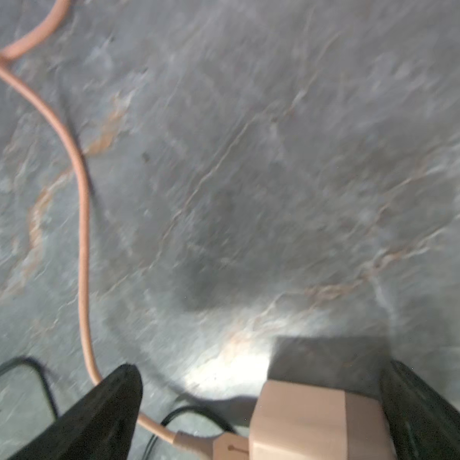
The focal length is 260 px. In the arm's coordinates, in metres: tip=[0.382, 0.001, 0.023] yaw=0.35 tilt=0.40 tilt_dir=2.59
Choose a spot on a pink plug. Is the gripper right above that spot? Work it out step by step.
Pink plug: at (314, 422)
Where the gripper would land: (264, 351)
Offset right in the picture ~ 0.020 m
Offset up in the picture ~ -0.012 m
Picture right, in the arm's axes = (cos(yaw), sin(yaw)) = (cos(0.35), sin(0.35)) = (0.939, 0.343)
Picture up, in the arm's axes = (-sin(yaw), cos(yaw)) = (-0.343, 0.939)
Move = offset right * picture right + offset up * picture up = 0.020 * (0.939, 0.343) + (-0.012) * (-0.343, 0.939) = (0.023, -0.004) m
New position = tip + move = (0.382, 0.001) + (0.023, -0.004) = (0.405, -0.003) m
Length of the move = sqrt(0.023**2 + (-0.004)**2) = 0.023 m
Lined up (within 0.02 m)? 0.023 >= 0.02, so no
